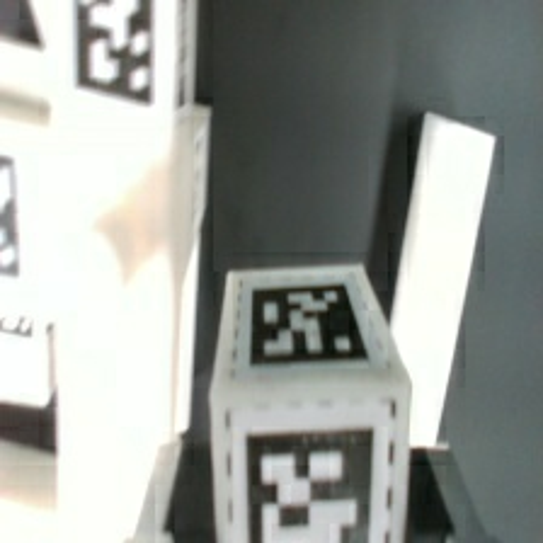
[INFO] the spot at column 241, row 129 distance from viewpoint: 0.199 m
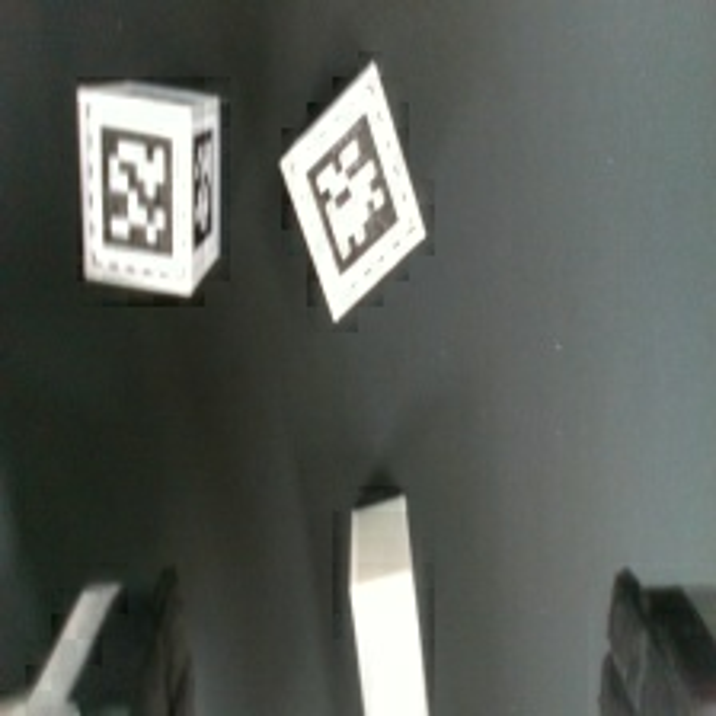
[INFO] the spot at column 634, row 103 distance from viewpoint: 0.170 m
